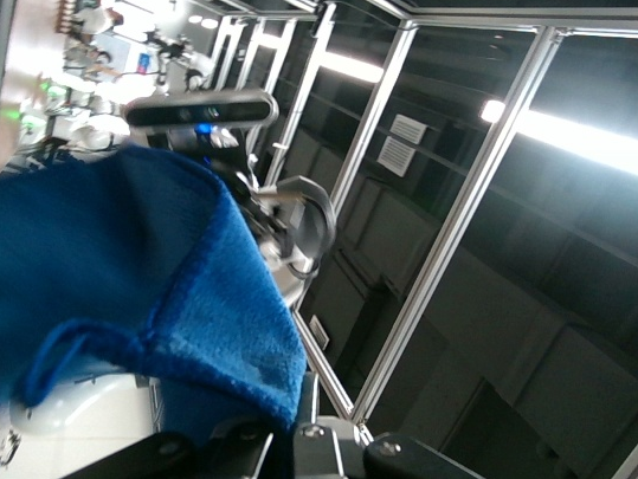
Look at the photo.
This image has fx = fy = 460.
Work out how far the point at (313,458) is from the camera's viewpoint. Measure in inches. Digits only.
4.1
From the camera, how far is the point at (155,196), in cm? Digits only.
14.6
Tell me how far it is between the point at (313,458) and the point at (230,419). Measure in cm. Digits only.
3.0
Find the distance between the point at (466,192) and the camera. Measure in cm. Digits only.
107.6
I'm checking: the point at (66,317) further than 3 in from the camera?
Yes.
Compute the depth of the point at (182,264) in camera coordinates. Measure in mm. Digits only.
128
